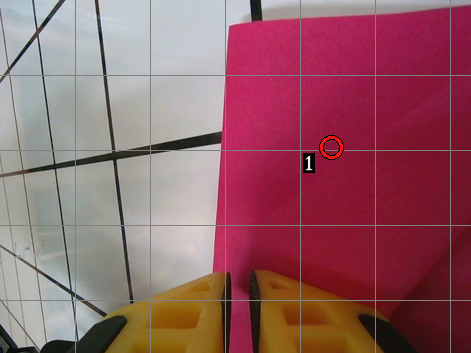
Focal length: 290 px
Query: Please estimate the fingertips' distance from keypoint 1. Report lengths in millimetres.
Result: 52
